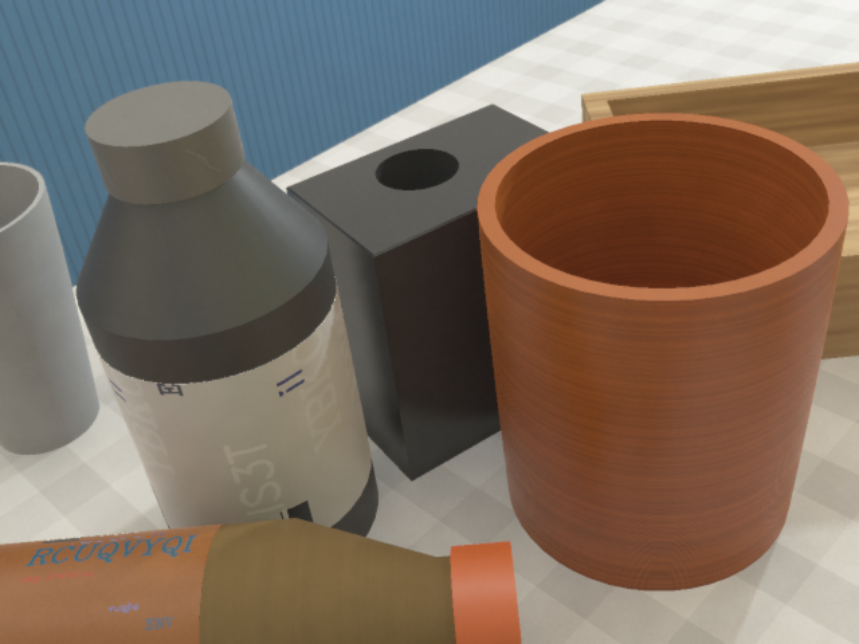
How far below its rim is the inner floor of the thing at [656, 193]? about 0.09 m
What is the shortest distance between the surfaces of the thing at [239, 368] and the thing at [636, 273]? about 0.03 m
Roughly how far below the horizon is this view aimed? about 37 deg
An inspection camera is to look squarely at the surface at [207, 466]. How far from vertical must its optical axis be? about 90 deg
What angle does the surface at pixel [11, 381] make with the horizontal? about 83 deg
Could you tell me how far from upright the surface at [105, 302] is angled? about 33 deg
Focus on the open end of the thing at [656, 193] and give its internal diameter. about 0.07 m
